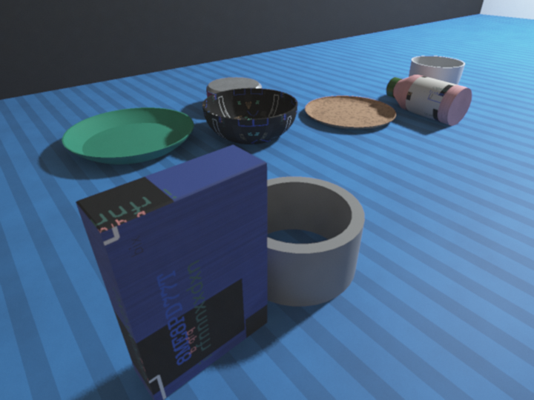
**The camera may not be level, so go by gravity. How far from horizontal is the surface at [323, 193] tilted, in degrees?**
~90°

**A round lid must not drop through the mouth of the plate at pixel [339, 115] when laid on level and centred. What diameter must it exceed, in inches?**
~5 inches

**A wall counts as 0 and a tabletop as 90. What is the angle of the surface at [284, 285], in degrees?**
~0°

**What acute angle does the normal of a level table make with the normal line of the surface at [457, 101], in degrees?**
~89°

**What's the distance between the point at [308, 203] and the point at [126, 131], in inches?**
~12 inches

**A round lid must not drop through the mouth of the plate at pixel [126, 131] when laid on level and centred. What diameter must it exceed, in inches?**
~6 inches

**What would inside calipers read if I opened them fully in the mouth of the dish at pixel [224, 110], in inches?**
~5 inches

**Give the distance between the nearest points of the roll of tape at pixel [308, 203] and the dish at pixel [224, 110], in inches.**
~6 inches

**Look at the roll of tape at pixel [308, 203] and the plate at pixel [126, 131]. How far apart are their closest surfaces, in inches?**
~6 inches

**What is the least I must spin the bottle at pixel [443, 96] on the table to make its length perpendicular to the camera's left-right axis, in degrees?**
~35°

